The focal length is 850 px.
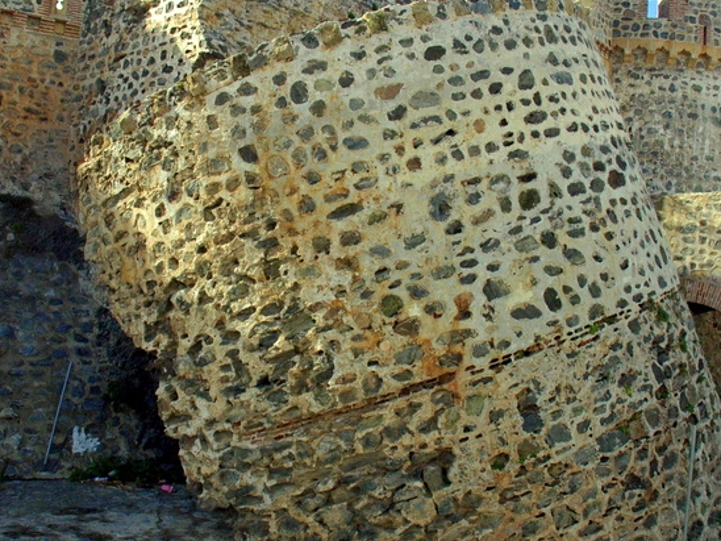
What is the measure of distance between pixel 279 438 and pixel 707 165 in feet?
41.9

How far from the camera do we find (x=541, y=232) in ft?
17.9

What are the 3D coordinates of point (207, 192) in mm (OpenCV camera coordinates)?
(-994, -503, 5499)

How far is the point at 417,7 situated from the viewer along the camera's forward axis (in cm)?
556

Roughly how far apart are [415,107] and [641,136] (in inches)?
446

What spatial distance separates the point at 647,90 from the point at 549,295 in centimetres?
1172

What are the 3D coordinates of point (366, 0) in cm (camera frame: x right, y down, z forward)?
(8, -352, 1110)

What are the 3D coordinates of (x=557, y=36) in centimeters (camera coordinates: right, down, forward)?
(139, -166, 606)

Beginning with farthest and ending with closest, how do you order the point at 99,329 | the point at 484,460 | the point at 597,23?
the point at 597,23 > the point at 99,329 > the point at 484,460

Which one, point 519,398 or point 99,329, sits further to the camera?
point 99,329

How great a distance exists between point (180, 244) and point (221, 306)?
1.72 ft

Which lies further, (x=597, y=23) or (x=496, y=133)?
(x=597, y=23)

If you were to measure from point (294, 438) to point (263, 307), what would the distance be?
85 centimetres

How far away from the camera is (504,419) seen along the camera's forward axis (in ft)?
17.2

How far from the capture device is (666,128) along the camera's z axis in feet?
51.3

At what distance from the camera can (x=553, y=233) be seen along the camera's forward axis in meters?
5.49

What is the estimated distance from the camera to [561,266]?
5.45 metres

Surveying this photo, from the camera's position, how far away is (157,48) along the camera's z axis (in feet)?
30.7

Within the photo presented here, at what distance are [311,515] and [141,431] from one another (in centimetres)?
307

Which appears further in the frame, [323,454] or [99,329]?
[99,329]

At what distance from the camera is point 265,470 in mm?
5425

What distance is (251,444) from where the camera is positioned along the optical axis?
17.8 ft

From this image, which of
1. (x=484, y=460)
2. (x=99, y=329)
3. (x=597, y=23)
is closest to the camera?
(x=484, y=460)
